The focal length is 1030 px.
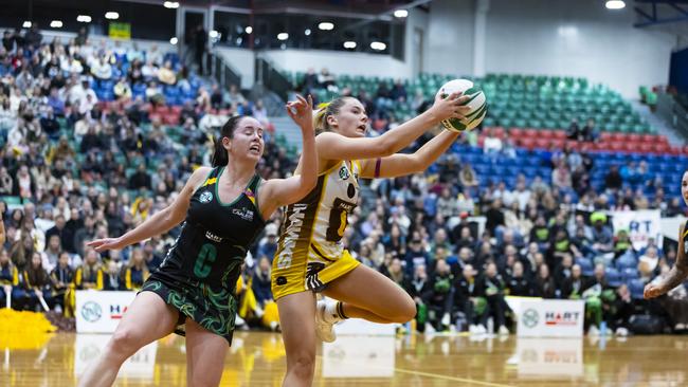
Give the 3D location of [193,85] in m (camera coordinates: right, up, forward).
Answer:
(-3.78, 2.72, 25.83)

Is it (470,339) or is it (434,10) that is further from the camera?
(434,10)

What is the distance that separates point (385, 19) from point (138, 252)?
17700mm

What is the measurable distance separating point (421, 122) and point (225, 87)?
2282cm

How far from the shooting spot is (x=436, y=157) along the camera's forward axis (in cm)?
646

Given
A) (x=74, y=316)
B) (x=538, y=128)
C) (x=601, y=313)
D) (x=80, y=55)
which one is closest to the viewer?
(x=74, y=316)

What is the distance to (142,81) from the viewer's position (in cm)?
2450

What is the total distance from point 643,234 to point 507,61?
14.2m

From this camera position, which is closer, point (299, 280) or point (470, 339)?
point (299, 280)

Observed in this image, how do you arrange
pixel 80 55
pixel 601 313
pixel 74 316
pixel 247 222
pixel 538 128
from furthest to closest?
1. pixel 538 128
2. pixel 80 55
3. pixel 601 313
4. pixel 74 316
5. pixel 247 222

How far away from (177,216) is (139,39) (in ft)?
78.1

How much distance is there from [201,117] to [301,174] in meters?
17.4

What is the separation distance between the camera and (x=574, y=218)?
21969 mm

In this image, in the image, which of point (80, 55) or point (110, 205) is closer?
point (110, 205)

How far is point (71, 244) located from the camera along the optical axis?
16.7 meters

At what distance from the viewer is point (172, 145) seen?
837 inches

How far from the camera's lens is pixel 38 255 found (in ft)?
50.3

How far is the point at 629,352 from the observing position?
1421 centimetres

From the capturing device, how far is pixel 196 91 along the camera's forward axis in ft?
82.9

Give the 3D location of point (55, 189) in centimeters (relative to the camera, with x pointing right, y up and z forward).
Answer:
(-504, 6, 1802)

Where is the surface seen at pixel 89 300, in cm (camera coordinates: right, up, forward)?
(-360, -152, 1460)

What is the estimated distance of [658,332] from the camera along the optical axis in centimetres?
1822

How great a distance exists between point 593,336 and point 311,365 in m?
12.2
